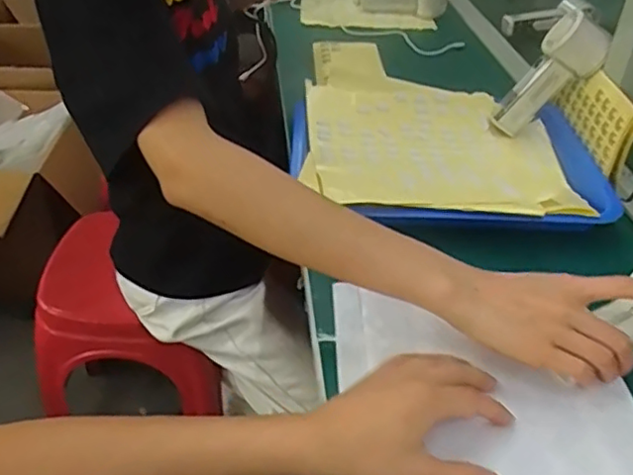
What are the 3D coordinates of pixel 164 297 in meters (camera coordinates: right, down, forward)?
(-0.204, 0.081, 0.838)

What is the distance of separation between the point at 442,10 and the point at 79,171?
2.743 feet

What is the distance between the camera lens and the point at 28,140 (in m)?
1.46

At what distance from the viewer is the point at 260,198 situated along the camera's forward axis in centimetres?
49.0

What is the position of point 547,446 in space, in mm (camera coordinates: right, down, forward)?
(160, 145, 441)

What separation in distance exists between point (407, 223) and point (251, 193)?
16.9 centimetres

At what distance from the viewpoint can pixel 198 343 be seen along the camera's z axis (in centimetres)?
85.7

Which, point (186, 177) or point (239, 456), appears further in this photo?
point (186, 177)

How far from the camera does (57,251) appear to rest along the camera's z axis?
999mm

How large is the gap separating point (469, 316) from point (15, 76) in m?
1.55

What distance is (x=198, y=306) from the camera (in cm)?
84.0

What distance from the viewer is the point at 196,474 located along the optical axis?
1.196 ft

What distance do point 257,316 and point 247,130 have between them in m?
0.25

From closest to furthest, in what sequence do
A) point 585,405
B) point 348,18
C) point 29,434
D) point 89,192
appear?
1. point 29,434
2. point 585,405
3. point 348,18
4. point 89,192

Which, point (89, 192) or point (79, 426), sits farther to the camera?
point (89, 192)

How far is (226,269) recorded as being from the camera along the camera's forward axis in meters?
0.79

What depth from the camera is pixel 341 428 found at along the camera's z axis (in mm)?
392

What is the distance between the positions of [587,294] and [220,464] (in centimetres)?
28.9

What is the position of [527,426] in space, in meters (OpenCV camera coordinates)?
(0.151, 0.135, 0.453)

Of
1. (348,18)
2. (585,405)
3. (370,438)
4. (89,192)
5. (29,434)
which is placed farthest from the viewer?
(89,192)

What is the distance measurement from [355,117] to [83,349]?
55.0cm

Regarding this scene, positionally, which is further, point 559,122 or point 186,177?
point 559,122

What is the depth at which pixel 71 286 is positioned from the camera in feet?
3.14
